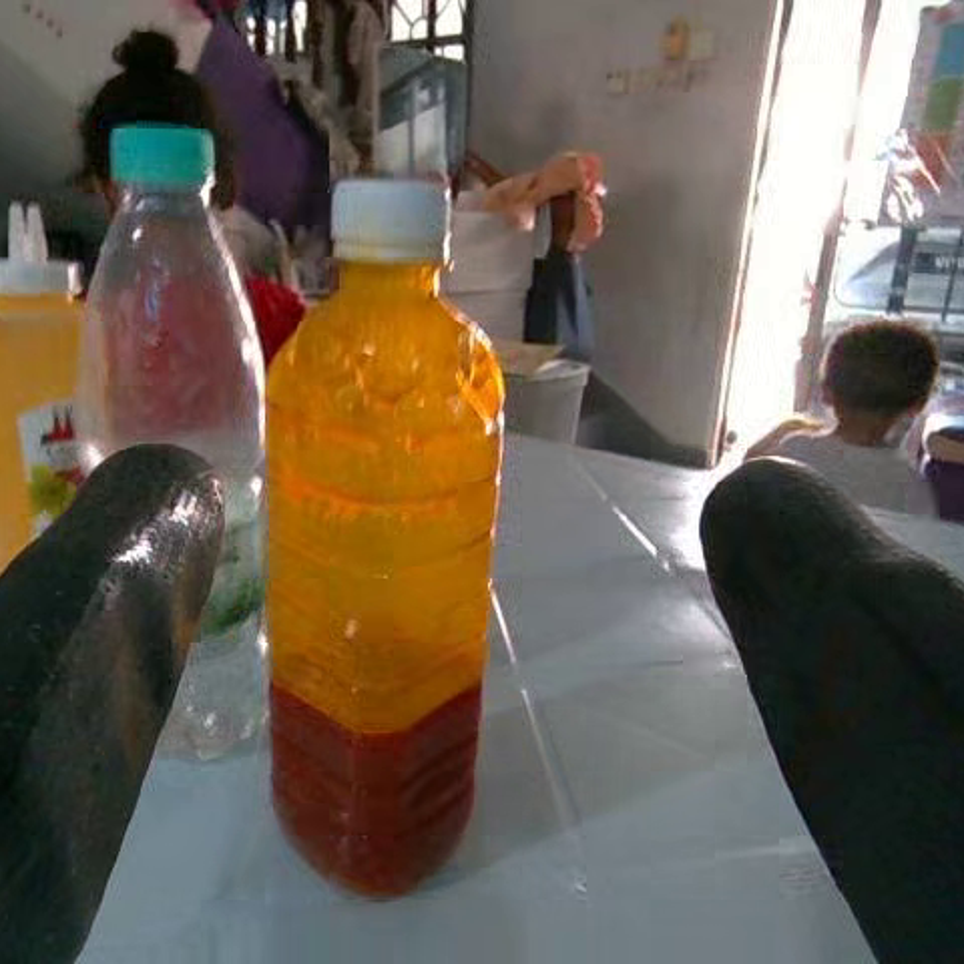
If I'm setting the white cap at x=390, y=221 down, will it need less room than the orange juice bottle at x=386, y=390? yes
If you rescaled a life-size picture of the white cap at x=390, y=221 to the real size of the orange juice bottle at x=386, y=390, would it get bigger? yes
